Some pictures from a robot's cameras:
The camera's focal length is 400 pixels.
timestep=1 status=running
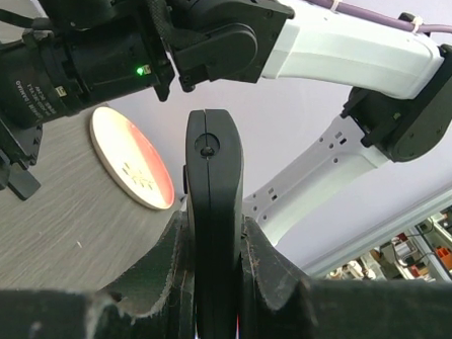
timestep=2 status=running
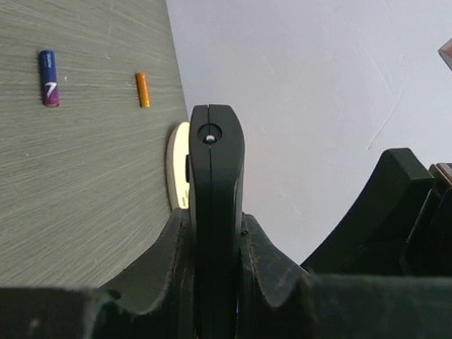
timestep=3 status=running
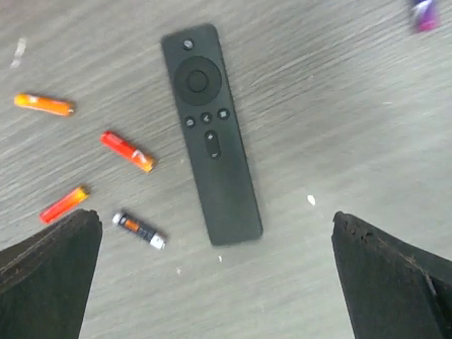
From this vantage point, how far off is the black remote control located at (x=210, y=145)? approximately 10.6 inches
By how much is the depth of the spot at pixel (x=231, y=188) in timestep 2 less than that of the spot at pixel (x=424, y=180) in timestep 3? 6.8 inches
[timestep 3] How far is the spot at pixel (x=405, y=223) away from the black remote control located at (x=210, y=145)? approximately 5.6 inches
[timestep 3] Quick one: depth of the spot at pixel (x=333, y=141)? approximately 10.6 inches
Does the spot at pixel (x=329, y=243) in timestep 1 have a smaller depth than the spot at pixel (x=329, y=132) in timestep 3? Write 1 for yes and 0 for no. 0
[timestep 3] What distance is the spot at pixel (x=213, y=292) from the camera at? approximately 11.9 inches
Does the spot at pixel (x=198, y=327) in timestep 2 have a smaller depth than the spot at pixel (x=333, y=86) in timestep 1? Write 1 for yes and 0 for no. 1
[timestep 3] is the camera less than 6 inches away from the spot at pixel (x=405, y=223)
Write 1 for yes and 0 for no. 0
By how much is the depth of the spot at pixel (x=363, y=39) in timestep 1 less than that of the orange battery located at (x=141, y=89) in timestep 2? 6.8 inches
